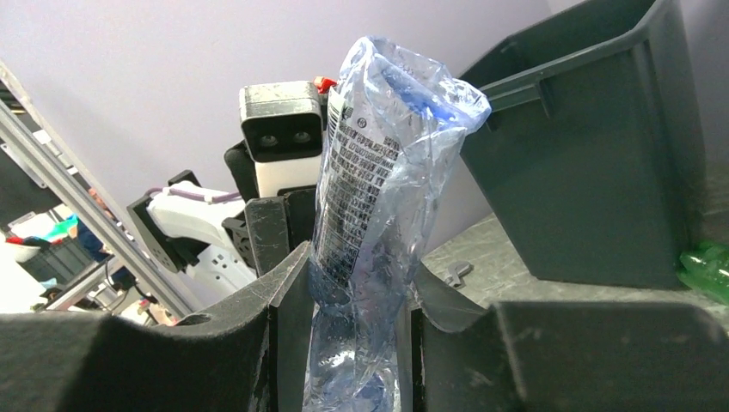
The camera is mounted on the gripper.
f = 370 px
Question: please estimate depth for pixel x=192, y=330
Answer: 6.3 cm

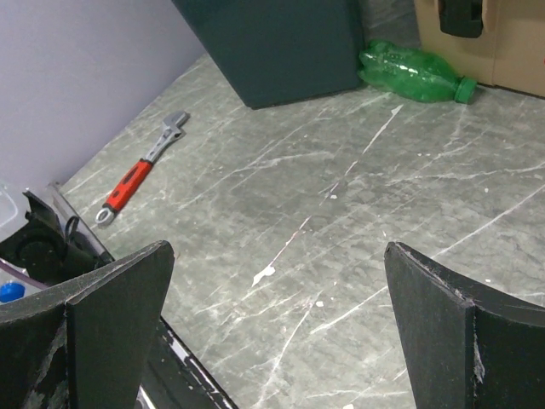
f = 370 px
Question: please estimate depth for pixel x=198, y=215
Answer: 55.5 cm

